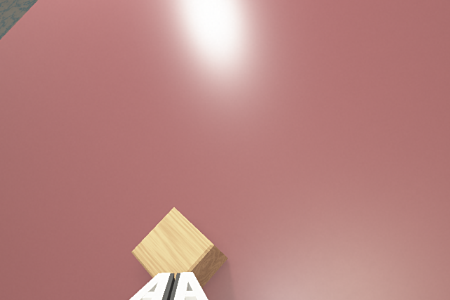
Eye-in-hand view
Ignoring sideways offset, the block is ahead of the fingertips along the tool axis by 6.7cm.
The surface at (69,225) sits 18.3cm from the gripper's fingertips.
Of the surface at (360,67) and the surface at (377,164), the one closer to the gripper's fingertips is the surface at (377,164).
